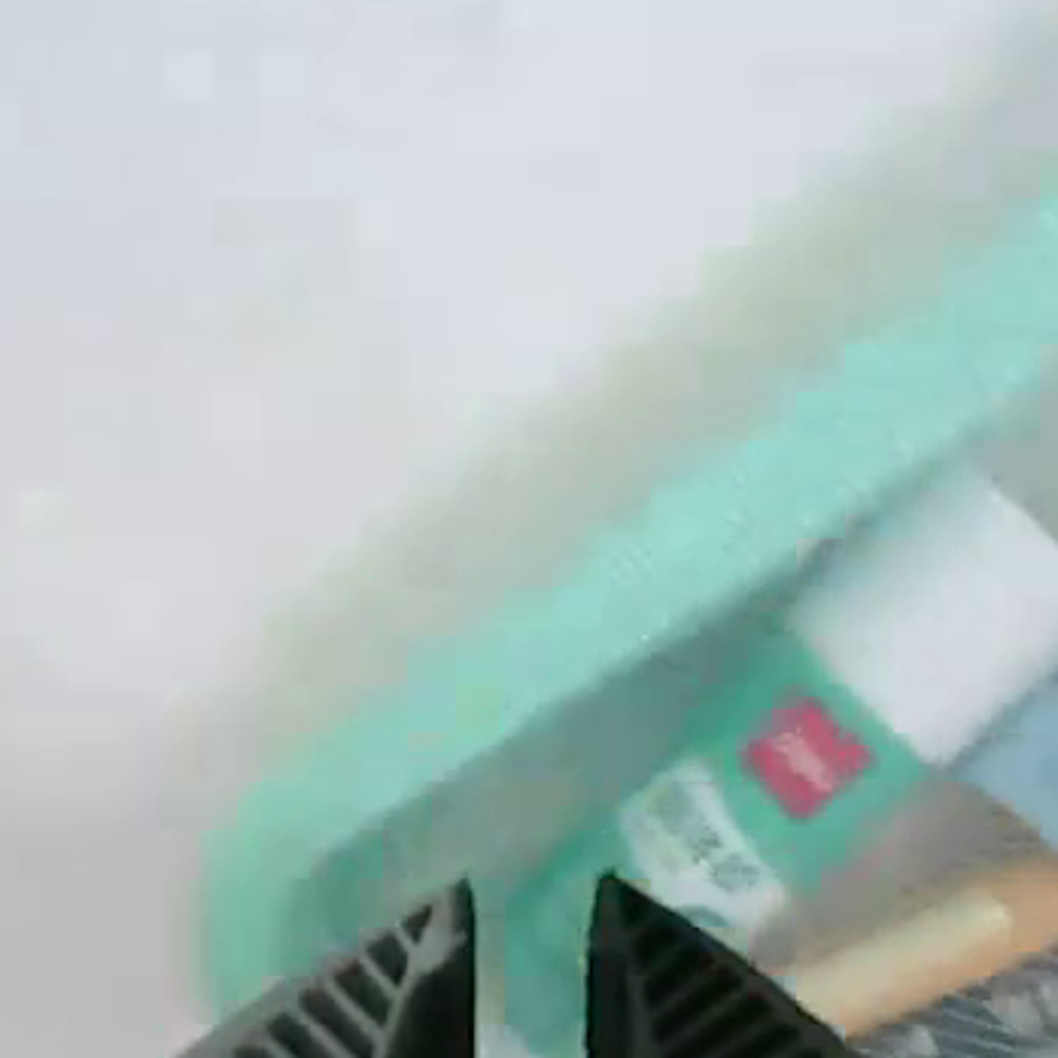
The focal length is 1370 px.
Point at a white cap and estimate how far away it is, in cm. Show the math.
Location: (940, 615)
Edge pixels: (863, 699), (1032, 520)
Size in the image = sqrt((1032 - 863)**2 + (699 - 520)**2) = 246 px
Actual size ~ 2.3 cm
Depth = focal length * actual size / size in the image = 1370 * 2.3 / 246 = 12.8 cm
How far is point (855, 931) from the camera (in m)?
0.160
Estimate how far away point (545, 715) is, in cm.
14.7
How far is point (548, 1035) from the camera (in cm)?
15.1
